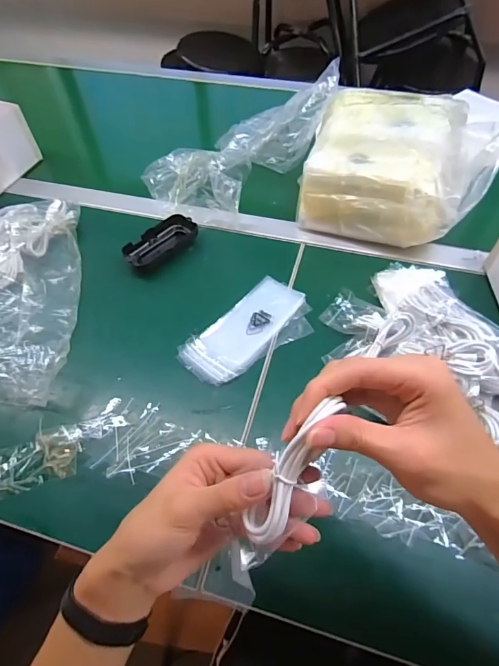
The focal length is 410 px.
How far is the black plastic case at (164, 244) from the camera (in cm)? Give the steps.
Endpoints: (129, 264), (193, 221)
Actual size ≈ 11.2 cm
Apparent size = √((193 - 129)² + (264 - 221)²) = 77 px
Depth = focal length × actual size / apparent size = 410 × 11.2 / 77 = 59.6 cm
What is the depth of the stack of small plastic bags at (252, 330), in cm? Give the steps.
Endpoints: (199, 379), (304, 293)
Actual size ≈ 17.0 cm
Apparent size = √((304 - 199)² + (379 - 293)²) = 136 px
Depth = focal length × actual size / apparent size = 410 × 17.0 / 136 = 51.2 cm
